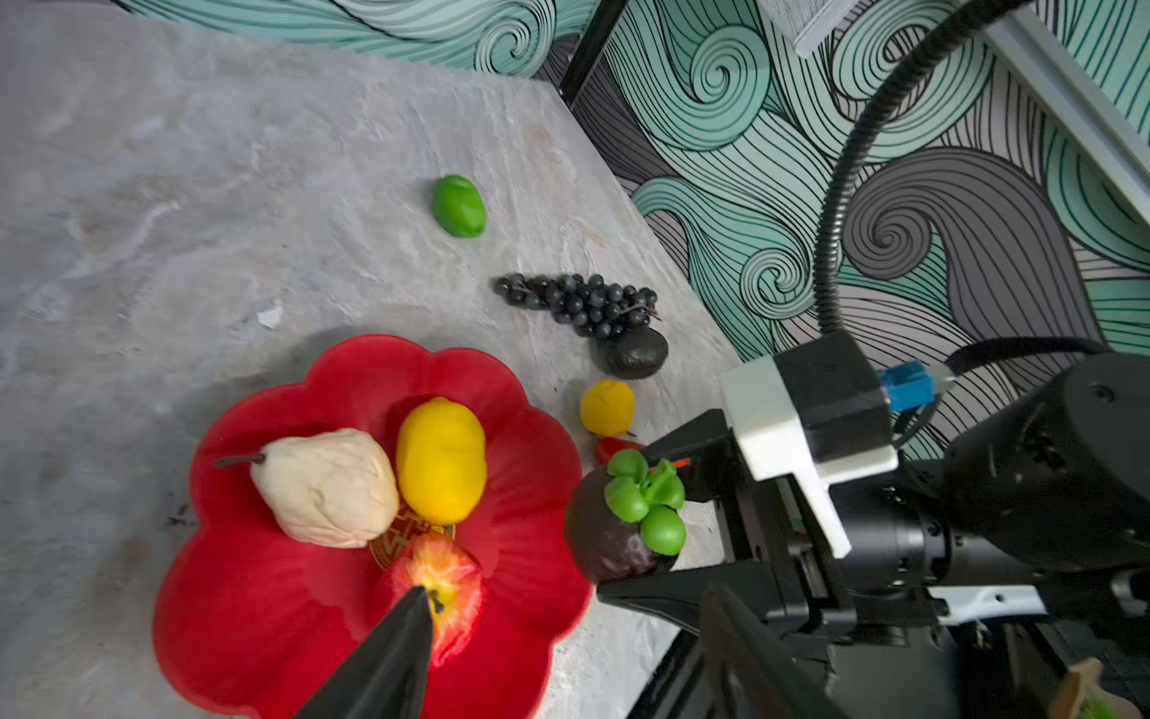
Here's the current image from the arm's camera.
Input: Left or right: which way does the small yellow lemon travel to reach the red fruit bowl at pixel 249,622 in this shot?
Output: left
Input: If the red fruit bowl at pixel 249,622 stays put, which way does the avocado go to reach it, right or left?
Output: left
Input: Which way along the image's horizontal axis does the red fruit bowl at pixel 249,622 need to go to meet the dark mangosteen? Reply with left or right.
Output: right
